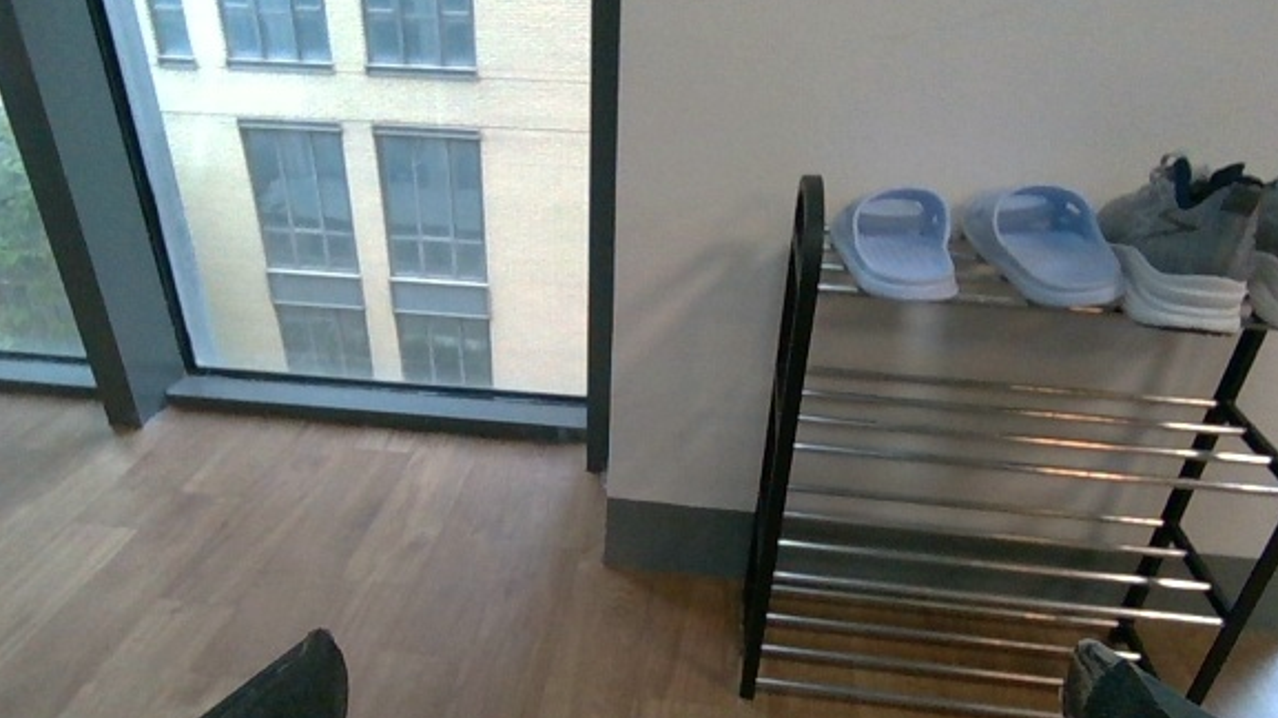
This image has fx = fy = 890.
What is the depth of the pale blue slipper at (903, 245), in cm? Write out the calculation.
True span ≈ 11.2 cm
Opposite edges: (837, 252), (947, 241)
Apparent span = √((947 − 837)² + (252 − 241)²) = 111 px
Distance from the camera = focal length × true span / apparent span = 890 × 11.2 / 111 = 89.8 cm
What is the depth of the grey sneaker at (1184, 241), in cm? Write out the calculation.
True span ≈ 13.1 cm
Opposite edges: (1104, 230), (1253, 251)
Apparent span = √((1253 − 1104)² + (251 − 230)²) = 150 px
Distance from the camera = focal length × true span / apparent span = 890 × 13.1 / 150 = 77.7 cm
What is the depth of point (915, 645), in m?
1.10
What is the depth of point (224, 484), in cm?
140.8
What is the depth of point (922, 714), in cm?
102.4
